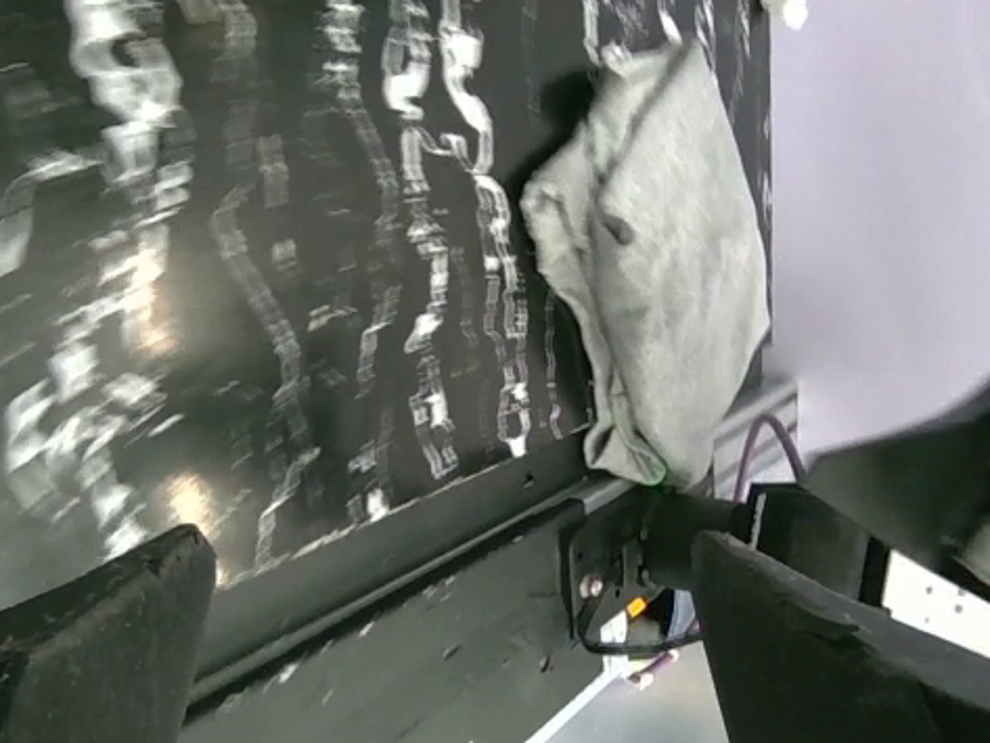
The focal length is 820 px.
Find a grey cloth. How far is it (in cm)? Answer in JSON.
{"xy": [635, 266], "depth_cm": 41.9}
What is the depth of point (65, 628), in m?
0.095
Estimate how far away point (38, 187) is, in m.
0.237
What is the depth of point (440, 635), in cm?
39.4
